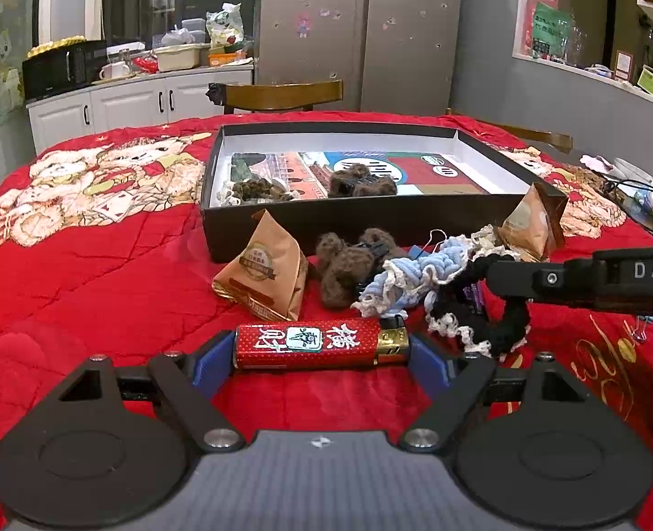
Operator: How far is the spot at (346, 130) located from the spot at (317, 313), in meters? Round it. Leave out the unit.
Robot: 0.29
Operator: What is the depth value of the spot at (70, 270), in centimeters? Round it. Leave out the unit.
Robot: 20
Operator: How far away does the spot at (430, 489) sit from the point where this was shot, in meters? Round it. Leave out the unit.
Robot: 0.05
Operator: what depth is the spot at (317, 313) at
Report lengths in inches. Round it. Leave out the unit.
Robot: 7
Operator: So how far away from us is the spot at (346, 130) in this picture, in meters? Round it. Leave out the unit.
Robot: 0.40
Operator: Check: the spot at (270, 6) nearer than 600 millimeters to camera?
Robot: no
